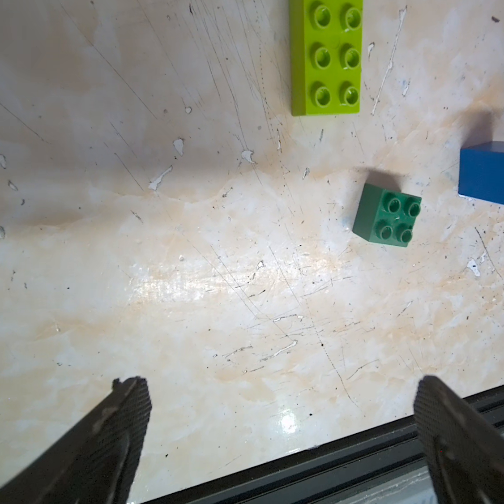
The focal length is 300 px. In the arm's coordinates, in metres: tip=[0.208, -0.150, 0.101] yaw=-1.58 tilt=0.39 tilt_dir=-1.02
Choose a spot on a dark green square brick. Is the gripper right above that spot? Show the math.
Dark green square brick: at (389, 209)
Going straight down, the gripper lands at: (226, 276)
Offset right in the picture: about 0.098 m
Offset up in the picture: about 0.036 m
Picture right, in the arm's axes = (cos(yaw), sin(yaw)) = (cos(-1.58), sin(-1.58)) = (-0.009, -1.000)
Picture up, in the arm's axes = (-sin(yaw), cos(yaw)) = (1.000, -0.009)
Move = offset right * picture right + offset up * picture up = 0.098 * (-0.009, -1.000) + 0.036 * (1.000, -0.009) = (0.035, -0.098) m
Target = tip + move = (0.208, -0.150) + (0.035, -0.098) = (0.243, -0.248) m
Distance to move = sqrt(0.035^2 + (-0.098)^2) = 0.104 m
Lined up (within 0.02 m)? 0.104 >= 0.02, so no
